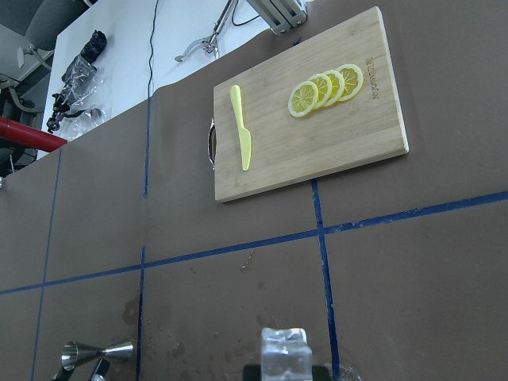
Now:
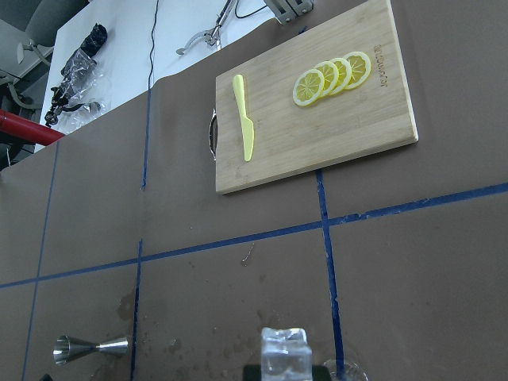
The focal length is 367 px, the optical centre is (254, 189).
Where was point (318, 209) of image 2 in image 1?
[314, 217]
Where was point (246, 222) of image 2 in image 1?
[245, 230]
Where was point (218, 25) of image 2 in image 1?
[216, 32]
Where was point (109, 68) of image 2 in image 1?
[109, 74]
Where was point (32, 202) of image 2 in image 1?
[37, 209]
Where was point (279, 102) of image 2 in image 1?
[275, 113]
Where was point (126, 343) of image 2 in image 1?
[131, 347]
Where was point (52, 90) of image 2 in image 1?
[54, 96]
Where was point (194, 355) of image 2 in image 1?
[197, 359]
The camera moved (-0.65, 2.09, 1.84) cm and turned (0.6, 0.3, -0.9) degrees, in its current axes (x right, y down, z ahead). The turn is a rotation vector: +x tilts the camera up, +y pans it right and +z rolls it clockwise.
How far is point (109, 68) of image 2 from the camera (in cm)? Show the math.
Match in image 1: (109, 74)
Lens distortion: small
Corrected for the turn = (109, 74) rotated by (-0.6, -0.3, 0.9) degrees = (109, 76)
Disparity in y = 76 - 68 = 8 px, too small to triangulate
Depth ≈ 122.6 cm
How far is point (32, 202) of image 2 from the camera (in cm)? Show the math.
Match in image 1: (37, 209)
Lens distortion: small
Corrected for the turn = (37, 209) rotated by (-0.6, -0.3, 0.9) degrees = (34, 209)
Disparity in y = 209 - 202 = 7 px, too small to triangulate
Depth ≈ 106.6 cm
